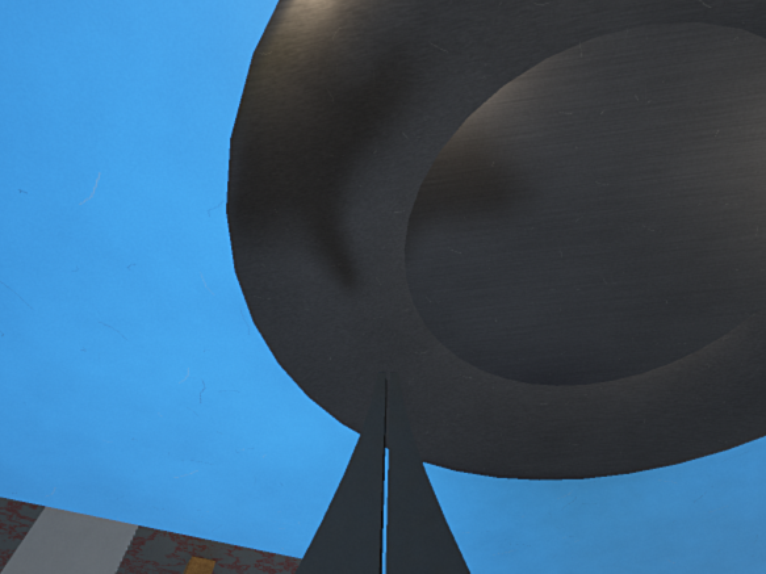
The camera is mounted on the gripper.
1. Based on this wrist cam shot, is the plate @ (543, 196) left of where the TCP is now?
no
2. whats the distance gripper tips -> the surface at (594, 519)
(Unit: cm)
20.1 cm away.
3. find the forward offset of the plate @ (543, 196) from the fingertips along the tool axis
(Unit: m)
Estimated 0.028 m.
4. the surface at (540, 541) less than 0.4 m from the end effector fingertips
yes
